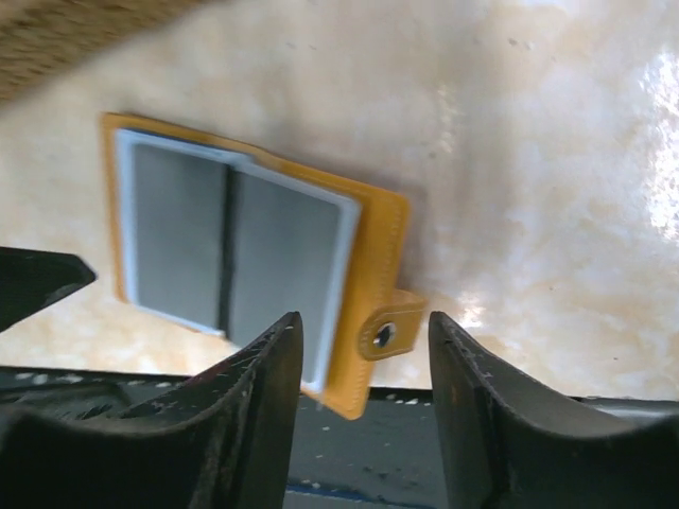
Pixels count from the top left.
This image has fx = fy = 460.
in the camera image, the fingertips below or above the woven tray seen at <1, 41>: Below.
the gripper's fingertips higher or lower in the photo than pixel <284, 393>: Higher.
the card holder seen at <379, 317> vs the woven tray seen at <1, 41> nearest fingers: The card holder.
